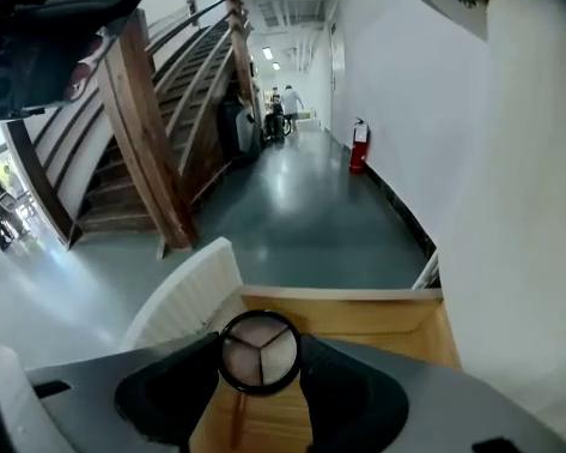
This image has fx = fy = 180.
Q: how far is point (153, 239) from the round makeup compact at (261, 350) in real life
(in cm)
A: It's about 114.4 centimetres.
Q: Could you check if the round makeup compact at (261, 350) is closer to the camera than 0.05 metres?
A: No.
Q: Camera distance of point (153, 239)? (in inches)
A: That's 36.5 inches.
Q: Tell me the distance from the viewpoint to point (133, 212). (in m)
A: Maybe 0.946 metres.
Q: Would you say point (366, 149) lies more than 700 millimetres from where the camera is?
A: Yes.
